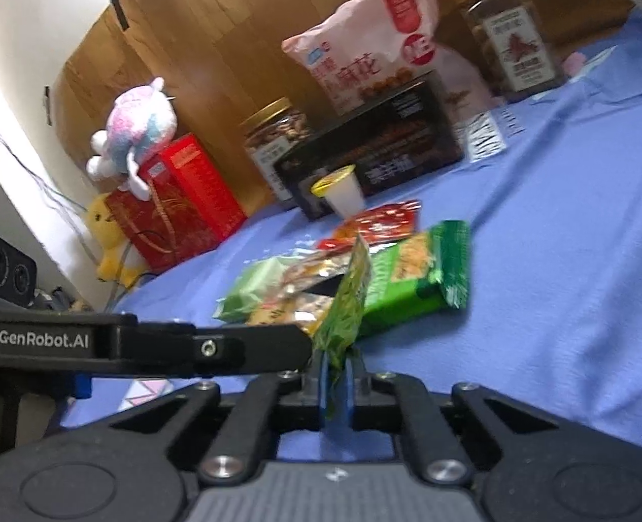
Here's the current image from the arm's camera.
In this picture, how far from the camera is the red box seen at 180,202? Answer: Roughly 59.3 cm.
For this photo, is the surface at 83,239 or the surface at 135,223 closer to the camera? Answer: The surface at 135,223.
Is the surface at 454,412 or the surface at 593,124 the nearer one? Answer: The surface at 454,412.
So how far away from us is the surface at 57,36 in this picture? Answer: Roughly 57.9 cm.
